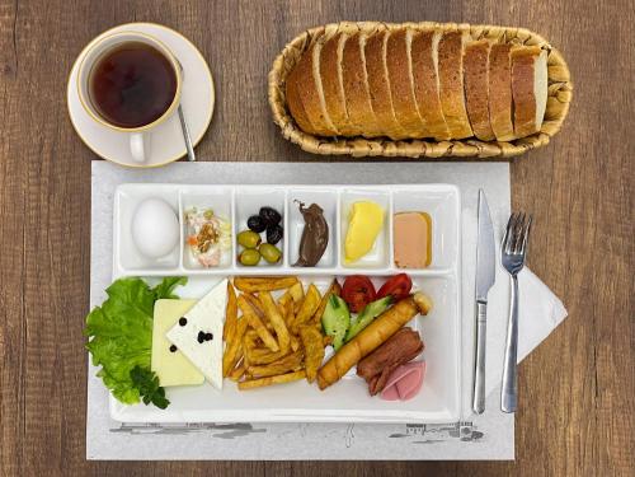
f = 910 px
Depth estimate for the white rectangular plate near [332, 266], please. (in millimeters)
Answer: 886 mm.
Depth estimate for the dinner knife near [483, 297], please. (in millimeters)
Answer: 900 mm.
Depth estimate for the woven basket near [422, 146], please. (in millimeters)
Answer: 866 mm.
Depth estimate for the white placemat near [311, 436], please. (in millimeters)
Answer: 904 mm.
Depth estimate for the metal fork near [513, 269], please. (in millimeters)
Answer: 902 mm.
Depth estimate for the white paper napkin near [498, 308], please. (in millimeters)
Answer: 911 mm.
How far from the camera would you say the surface at [259, 117] is, in millimeters?
Answer: 909 mm.
What's the camera's distance to the surface at [630, 229], in millimeters?
Answer: 922 mm.
